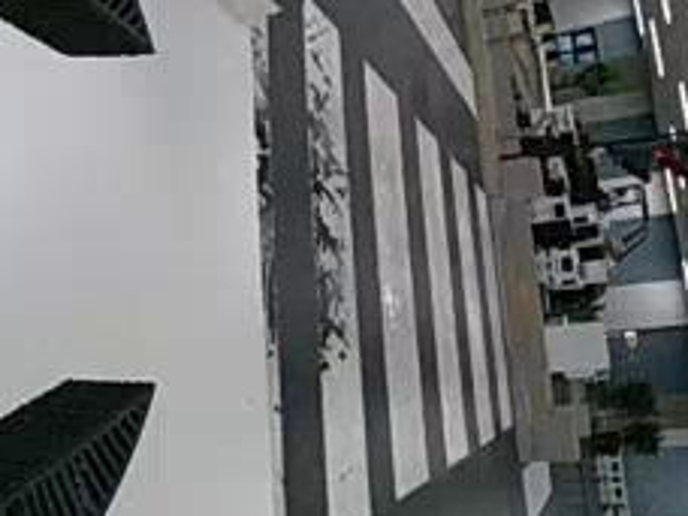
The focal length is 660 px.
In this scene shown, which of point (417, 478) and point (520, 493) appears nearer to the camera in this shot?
point (417, 478)

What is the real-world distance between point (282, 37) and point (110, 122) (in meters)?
2.220

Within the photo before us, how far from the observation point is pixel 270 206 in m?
2.350

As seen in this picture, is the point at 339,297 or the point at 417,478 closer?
the point at 339,297

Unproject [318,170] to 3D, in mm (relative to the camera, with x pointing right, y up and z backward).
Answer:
(-103, 372, -2763)

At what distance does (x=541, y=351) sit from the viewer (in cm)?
747.4

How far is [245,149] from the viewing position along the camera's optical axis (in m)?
0.722

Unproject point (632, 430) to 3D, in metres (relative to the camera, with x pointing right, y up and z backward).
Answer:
(6.057, -3.603, -13.610)

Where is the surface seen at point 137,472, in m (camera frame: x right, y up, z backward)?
(-0.154, -0.160, -0.512)

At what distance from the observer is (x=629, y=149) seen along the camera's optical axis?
243.76 inches

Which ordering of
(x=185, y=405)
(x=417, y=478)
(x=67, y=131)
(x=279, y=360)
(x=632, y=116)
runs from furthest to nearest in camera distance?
(x=632, y=116)
(x=417, y=478)
(x=279, y=360)
(x=185, y=405)
(x=67, y=131)

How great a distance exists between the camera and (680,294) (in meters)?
13.717

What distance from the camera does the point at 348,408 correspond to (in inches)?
108.37

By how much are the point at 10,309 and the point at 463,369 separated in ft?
14.434

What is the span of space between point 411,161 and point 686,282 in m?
11.805

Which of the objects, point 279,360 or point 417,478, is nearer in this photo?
point 279,360

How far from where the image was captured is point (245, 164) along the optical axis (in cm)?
71.6

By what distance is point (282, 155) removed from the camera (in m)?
2.484

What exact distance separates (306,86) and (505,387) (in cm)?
411.5

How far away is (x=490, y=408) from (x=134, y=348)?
5.115 metres

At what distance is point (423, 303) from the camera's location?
3939mm

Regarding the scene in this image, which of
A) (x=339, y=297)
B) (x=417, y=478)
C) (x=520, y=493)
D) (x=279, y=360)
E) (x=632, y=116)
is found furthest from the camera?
(x=632, y=116)

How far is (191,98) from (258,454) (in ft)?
1.170
